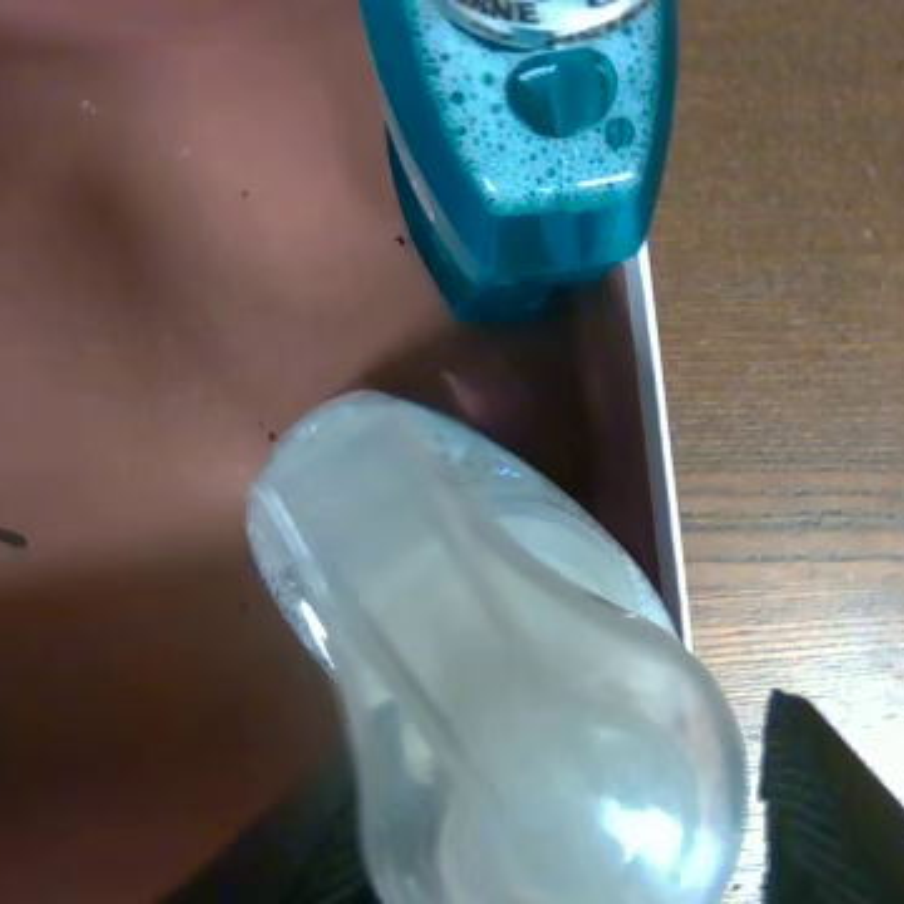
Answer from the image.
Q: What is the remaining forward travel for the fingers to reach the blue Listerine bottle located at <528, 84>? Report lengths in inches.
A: 1.2 in
